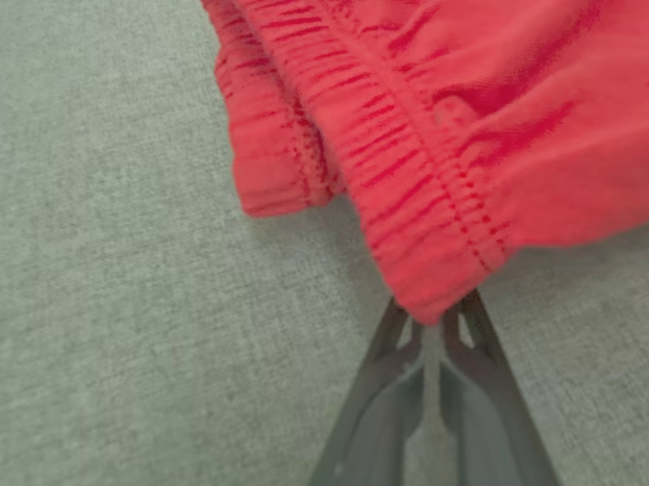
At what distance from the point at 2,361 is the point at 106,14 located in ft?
0.427

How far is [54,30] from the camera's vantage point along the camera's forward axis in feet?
0.626

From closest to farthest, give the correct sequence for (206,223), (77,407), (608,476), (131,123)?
1. (608,476)
2. (77,407)
3. (206,223)
4. (131,123)

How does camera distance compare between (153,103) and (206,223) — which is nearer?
(206,223)

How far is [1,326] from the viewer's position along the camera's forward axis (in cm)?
12.3

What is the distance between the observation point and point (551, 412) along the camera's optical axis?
98 mm

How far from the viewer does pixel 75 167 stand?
14.7cm

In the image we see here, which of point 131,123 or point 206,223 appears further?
point 131,123

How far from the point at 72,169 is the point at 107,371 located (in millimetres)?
60

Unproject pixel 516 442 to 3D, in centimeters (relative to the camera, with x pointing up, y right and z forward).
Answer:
(-2.5, 2.4, 6.1)

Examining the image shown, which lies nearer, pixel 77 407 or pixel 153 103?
pixel 77 407

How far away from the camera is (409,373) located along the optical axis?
0.076 m

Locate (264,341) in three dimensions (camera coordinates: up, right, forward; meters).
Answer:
(-0.021, -0.012, 0.113)

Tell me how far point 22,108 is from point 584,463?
0.176 m

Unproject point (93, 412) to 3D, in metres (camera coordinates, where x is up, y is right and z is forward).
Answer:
(-0.033, -0.044, 0.110)

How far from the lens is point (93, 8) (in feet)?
0.648

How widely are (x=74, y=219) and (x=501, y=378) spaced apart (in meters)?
0.110

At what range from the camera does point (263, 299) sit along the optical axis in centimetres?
11.8

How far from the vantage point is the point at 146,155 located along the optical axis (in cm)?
14.6

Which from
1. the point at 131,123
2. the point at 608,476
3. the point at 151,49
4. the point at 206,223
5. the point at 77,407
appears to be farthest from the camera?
the point at 151,49

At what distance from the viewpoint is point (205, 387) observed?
10.9 cm
